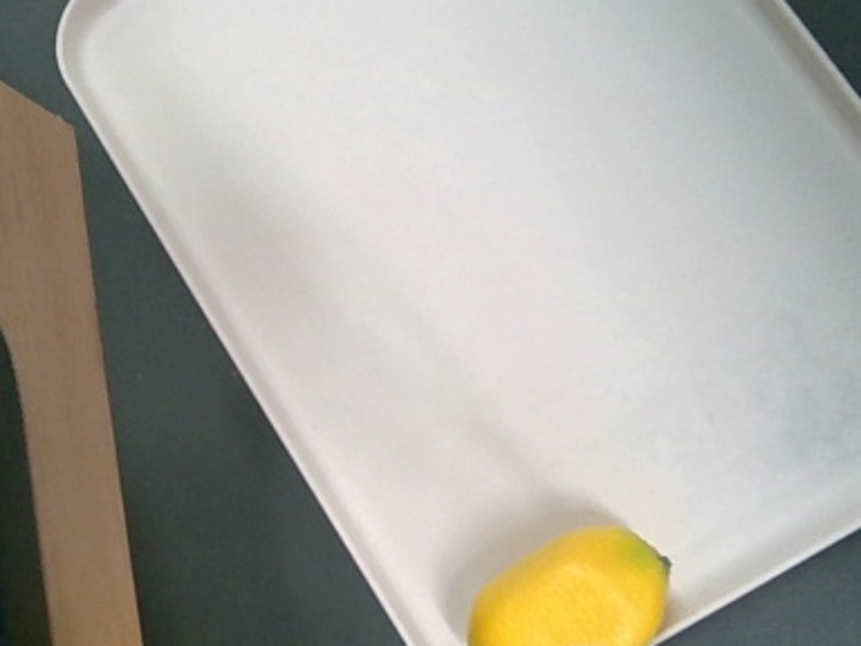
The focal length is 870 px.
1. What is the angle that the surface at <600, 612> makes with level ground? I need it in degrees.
about 5 degrees
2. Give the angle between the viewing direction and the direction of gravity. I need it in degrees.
about 9 degrees
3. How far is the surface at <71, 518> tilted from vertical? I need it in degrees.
about 5 degrees
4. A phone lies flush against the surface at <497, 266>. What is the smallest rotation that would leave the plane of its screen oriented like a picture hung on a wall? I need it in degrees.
about 89 degrees
